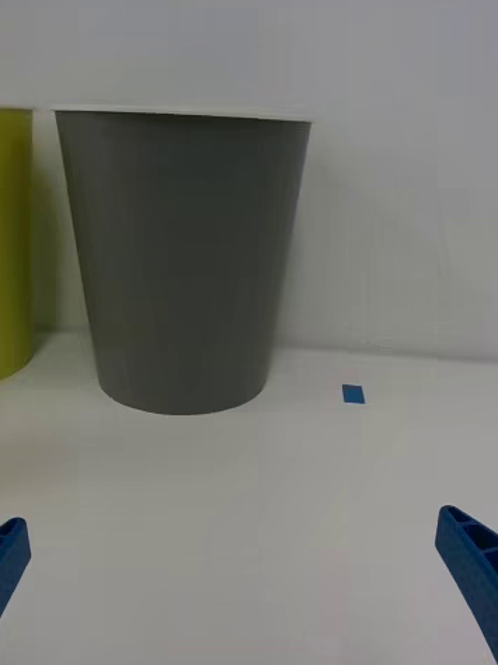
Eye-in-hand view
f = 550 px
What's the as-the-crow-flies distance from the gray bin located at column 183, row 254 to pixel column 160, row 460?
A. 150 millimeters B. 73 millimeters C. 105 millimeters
A
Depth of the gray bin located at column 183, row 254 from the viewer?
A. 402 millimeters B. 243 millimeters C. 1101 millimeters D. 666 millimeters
A
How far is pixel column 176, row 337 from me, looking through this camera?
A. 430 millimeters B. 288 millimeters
A
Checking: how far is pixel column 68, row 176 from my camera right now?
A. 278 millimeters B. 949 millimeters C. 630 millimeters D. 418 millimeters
D
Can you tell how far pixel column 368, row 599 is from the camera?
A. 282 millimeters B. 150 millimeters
A
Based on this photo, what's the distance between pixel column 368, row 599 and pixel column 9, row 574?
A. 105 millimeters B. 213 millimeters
B
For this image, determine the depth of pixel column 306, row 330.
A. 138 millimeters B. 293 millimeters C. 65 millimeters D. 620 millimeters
D
